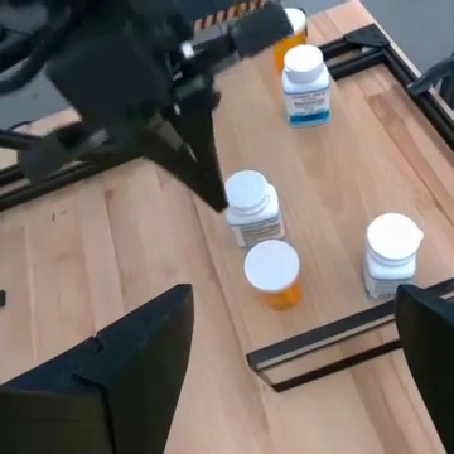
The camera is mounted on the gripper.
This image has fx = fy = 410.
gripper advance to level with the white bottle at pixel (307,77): 35.0 centimetres
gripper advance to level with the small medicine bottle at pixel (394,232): 19.8 centimetres
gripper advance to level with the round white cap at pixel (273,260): 21.2 centimetres
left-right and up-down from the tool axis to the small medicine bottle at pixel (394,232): 9.2 centimetres right / 5.7 centimetres down
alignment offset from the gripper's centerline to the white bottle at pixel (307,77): 3.6 centimetres right / 5.4 centimetres up
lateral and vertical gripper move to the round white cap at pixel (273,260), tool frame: 0.1 centimetres left / 8.7 centimetres down
